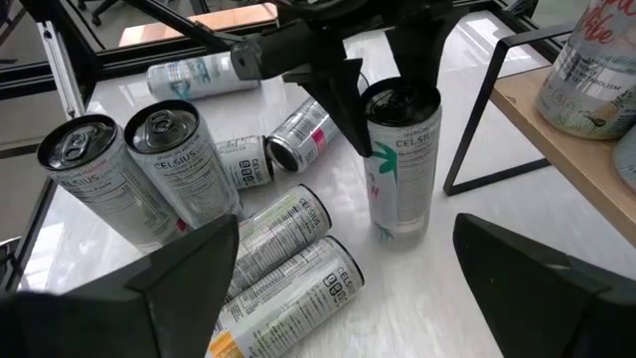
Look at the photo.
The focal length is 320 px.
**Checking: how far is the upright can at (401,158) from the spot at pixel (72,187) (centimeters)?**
23.2 cm

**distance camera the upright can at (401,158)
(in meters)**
0.224 m

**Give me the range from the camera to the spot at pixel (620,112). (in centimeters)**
17.9 cm

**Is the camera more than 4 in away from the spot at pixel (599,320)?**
no

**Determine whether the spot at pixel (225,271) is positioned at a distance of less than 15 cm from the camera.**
yes

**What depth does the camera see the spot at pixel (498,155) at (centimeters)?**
38.3 cm

